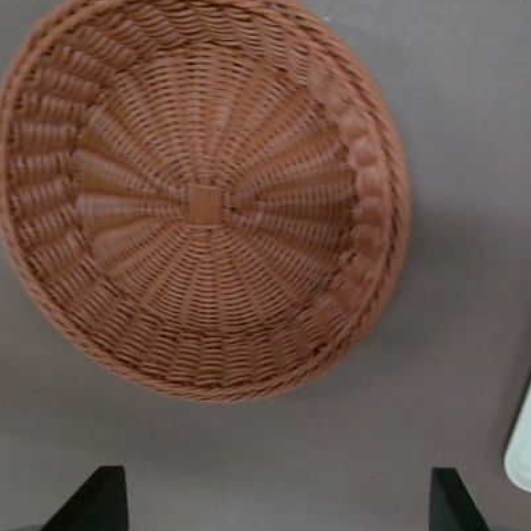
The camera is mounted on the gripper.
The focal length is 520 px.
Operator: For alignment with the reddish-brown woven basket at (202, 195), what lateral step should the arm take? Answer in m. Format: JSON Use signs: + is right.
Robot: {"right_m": -0.075}
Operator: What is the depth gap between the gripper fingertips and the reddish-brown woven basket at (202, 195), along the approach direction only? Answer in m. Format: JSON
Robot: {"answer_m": 0.242}
